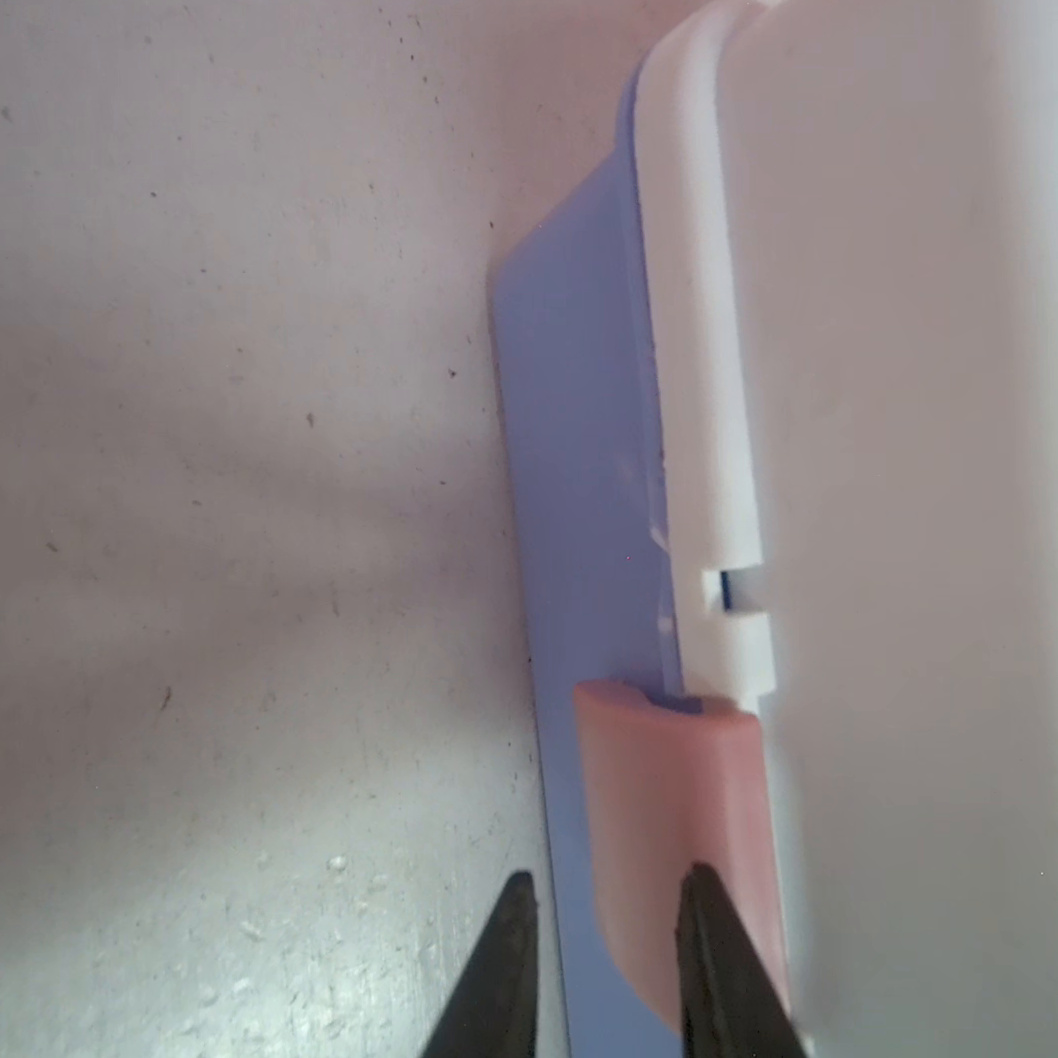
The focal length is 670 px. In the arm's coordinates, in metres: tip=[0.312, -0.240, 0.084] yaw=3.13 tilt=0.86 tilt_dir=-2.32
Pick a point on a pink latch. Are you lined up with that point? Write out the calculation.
Pink latch: pixel (665, 805)
Going straight down, the gripper lands at: (401, 808)
Gap right in the image ≈ 0.010 m
Gap up in the image ≈ 0.013 m
Image right, in the arm's axes = (cos(yaw), sin(yaw)) = (cos(3.13), sin(3.13)) = (-1.000, 0.012)
Image up, in the arm's axes = (-sin(yaw), cos(yaw)) = (-0.012, -1.000)
Move = gap right × image right + gap up × image up = 0.010 × (-1.000, 0.012) + 0.013 × (-0.012, -1.000) = (-0.010, -0.013) m
Goal = tip + move = (0.312, -0.240) + (-0.010, -0.013) = (0.302, -0.253) m
Length of the move = √((-0.010)² + (-0.013)²) = 0.016 m
Lined up (within 0.02 m)? 0.016 < 0.02, so yes
